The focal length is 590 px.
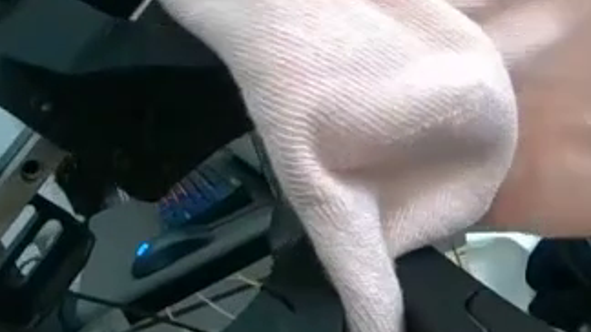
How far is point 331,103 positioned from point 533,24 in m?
0.044

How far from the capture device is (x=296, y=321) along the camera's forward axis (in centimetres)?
6.6

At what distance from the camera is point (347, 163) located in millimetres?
88

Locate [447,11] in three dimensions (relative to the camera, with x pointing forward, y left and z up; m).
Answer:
(0.095, -0.025, 0.025)

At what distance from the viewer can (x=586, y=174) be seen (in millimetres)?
109

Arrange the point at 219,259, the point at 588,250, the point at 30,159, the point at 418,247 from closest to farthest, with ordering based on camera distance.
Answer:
the point at 418,247, the point at 30,159, the point at 588,250, the point at 219,259

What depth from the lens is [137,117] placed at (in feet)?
0.486

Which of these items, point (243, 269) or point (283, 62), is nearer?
point (283, 62)

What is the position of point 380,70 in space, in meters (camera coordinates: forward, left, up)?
(0.089, -0.013, 0.015)

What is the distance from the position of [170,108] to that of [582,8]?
91 millimetres

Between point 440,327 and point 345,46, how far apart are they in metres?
0.044

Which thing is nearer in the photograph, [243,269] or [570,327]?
[570,327]

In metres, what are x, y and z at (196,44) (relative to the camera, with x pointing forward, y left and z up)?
(0.121, 0.020, 0.025)

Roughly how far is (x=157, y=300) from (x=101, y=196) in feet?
2.461

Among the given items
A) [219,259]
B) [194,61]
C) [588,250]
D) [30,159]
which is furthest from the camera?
[219,259]

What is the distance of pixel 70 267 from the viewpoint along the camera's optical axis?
0.174m

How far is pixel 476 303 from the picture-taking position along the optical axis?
7.0 cm

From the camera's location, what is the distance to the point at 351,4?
0.300ft

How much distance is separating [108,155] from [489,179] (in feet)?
0.310

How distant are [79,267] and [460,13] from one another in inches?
5.25

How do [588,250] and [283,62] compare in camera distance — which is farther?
[588,250]

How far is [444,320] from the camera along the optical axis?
6.7 centimetres

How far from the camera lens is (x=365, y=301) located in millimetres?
74
